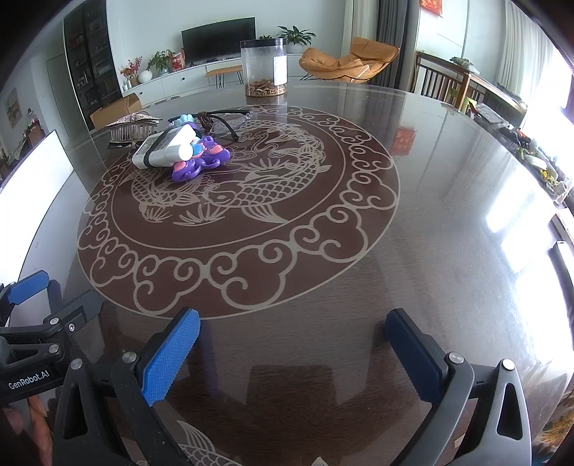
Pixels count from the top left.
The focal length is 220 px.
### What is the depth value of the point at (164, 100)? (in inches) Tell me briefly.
79.3 inches.

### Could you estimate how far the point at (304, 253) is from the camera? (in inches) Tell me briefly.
5.6 inches from the camera.

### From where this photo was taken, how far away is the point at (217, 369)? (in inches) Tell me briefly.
Depth: 3.9 inches.

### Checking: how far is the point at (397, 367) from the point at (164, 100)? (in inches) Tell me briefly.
I'd say 125.0 inches.

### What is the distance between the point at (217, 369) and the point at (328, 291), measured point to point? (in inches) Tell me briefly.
roughly 3.0 inches

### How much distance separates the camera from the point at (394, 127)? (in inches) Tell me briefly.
Looks like 10.7 inches.

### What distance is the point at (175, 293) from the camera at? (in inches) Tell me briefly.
About 4.9 inches.

